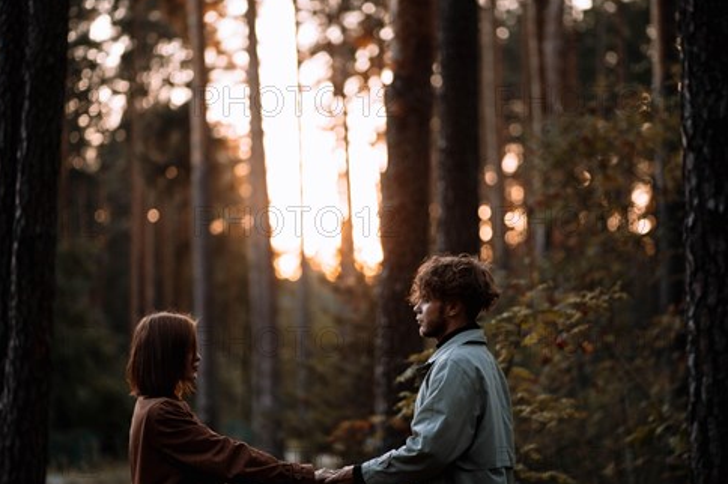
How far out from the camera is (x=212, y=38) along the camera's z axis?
97.6 feet

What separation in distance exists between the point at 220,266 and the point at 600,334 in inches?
1206

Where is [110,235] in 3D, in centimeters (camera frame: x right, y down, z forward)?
(-983, -26, 4364)

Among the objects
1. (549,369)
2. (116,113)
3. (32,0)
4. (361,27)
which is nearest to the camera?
(32,0)

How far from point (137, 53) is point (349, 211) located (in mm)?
8543

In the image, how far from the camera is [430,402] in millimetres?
4675

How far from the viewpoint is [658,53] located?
16.8 metres

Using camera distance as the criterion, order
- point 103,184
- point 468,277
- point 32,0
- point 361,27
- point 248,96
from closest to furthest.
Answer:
point 468,277 → point 32,0 → point 248,96 → point 361,27 → point 103,184

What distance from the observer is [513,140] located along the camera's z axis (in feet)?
128

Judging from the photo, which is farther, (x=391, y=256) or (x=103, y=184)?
(x=103, y=184)

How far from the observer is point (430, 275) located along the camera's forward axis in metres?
4.94

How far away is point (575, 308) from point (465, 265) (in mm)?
3910

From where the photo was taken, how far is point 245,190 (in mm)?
50767

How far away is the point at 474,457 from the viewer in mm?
4694

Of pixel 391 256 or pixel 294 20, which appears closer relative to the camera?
pixel 391 256

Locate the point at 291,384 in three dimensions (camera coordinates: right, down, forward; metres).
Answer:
(-2.41, 4.69, 37.19)

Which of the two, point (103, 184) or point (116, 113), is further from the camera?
point (103, 184)

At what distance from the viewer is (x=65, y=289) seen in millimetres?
26598

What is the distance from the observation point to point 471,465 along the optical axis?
469 cm

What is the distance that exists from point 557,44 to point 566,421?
1281 centimetres

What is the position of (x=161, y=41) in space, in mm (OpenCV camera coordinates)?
(-6385, -6336, 35655)

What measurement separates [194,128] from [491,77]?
9.26 meters

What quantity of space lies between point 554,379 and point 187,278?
1114 inches
